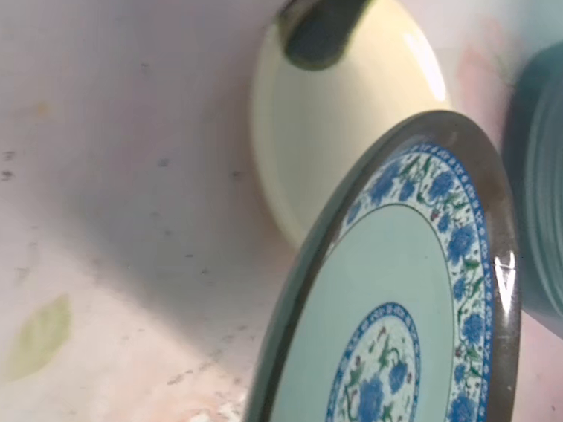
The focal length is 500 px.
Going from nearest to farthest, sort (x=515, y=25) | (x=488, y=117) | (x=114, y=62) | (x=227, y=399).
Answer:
1. (x=114, y=62)
2. (x=227, y=399)
3. (x=488, y=117)
4. (x=515, y=25)

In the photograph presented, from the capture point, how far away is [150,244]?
0.648 ft

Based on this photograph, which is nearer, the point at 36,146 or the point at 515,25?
the point at 36,146

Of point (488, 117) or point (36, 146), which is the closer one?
point (36, 146)

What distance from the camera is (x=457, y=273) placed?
0.169 meters

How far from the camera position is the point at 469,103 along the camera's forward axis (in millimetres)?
358

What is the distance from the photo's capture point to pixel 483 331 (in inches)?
7.25

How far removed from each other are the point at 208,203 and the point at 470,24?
0.252 metres

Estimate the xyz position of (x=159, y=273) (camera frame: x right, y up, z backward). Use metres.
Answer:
(-0.051, -0.024, -0.201)

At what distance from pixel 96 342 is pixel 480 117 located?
29.6cm

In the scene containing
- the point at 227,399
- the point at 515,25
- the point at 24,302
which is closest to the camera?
the point at 24,302

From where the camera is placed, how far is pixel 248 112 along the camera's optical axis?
9.10 inches

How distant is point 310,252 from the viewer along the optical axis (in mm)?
92

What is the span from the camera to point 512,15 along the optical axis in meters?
0.403

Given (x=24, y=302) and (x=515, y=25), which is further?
(x=515, y=25)

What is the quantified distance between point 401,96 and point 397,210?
0.180 m

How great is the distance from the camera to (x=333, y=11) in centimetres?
26.2

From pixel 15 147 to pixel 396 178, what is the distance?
0.128 m

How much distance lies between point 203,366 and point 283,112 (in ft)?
0.383

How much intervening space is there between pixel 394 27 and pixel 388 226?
0.194 meters

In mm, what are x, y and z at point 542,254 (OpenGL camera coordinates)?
(164, -26, -336)

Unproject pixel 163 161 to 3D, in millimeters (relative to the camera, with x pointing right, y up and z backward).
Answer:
(-49, 19, -201)

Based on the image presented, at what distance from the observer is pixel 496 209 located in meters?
0.177
